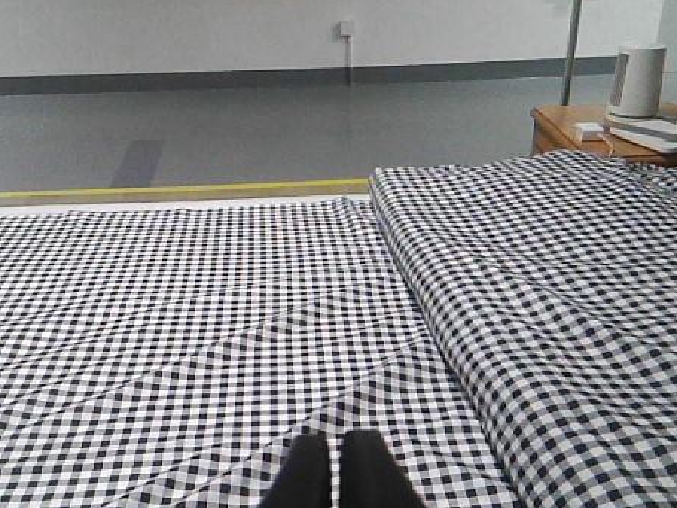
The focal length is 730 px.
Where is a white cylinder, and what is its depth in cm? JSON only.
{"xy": [639, 76], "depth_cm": 190.2}
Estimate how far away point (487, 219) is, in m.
1.19
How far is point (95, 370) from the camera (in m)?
0.96
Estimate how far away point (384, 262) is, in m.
1.22
